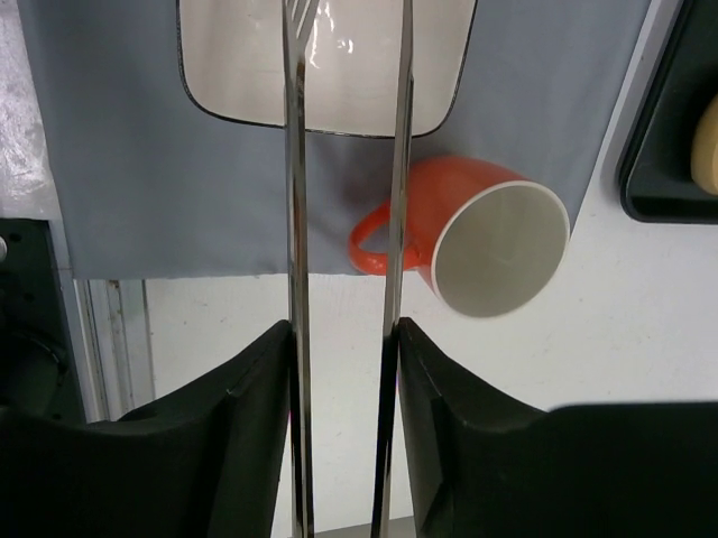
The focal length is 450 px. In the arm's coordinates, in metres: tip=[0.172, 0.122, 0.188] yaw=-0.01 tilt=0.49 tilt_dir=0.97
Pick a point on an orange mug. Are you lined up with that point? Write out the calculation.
Orange mug: pixel (487, 230)
Going straight down, the gripper lands at: (282, 195)
Offset right in the image ≈ 0.122 m
Offset up in the image ≈ -0.022 m
Image right, in the arm's axes = (cos(yaw), sin(yaw)) = (cos(-0.01), sin(-0.01)) = (1.000, -0.010)
Image up, in the arm's axes = (-sin(yaw), cos(yaw)) = (0.010, 1.000)
Move = offset right × image right + offset up × image up = 0.122 × (1.000, -0.010) + (-0.022) × (0.010, 1.000) = (0.122, -0.023) m
Target = tip + move = (0.172, 0.122) + (0.122, -0.023) = (0.294, 0.099) m
Length of the move = √(0.122² + (-0.023)²) = 0.124 m
Lined up (within 0.02 m)? 0.124 ≥ 0.02, so no
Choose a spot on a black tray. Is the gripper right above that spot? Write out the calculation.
Black tray: pixel (659, 191)
Going straight down, the gripper lands at: (282, 195)
Offset right in the image ≈ 0.318 m
Offset up in the image ≈ -0.029 m
Image right, in the arm's axes = (cos(yaw), sin(yaw)) = (cos(-0.01), sin(-0.01)) = (1.000, -0.010)
Image up, in the arm's axes = (-sin(yaw), cos(yaw)) = (0.010, 1.000)
Move = offset right × image right + offset up × image up = 0.318 × (1.000, -0.010) + (-0.029) × (0.010, 1.000) = (0.318, -0.032) m
Target = tip + move = (0.172, 0.122) + (0.318, -0.032) = (0.490, 0.090) m
Length of the move = √(0.318² + (-0.032)²) = 0.320 m
Lined up (within 0.02 m)? 0.320 ≥ 0.02, so no
